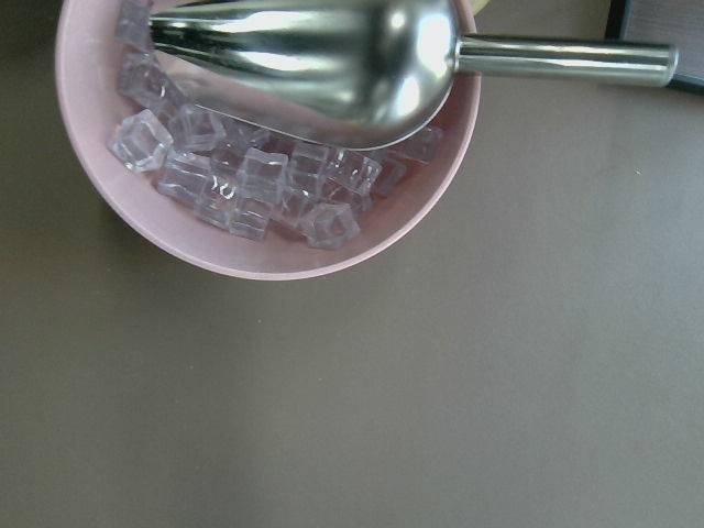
How far away from the viewer does point (686, 395) sit in inches?
15.0 inches.
Is it the case that point (206, 242) lies farther from the camera than point (444, 370)?
Nope.
So how far away from us is point (506, 499) in this picture in inches?
14.7 inches.
Say how far point (650, 295) is from point (206, 242). In inches, please.
12.4 inches.
I'd like the distance from the camera to point (380, 361). In inches, please.
14.0 inches.
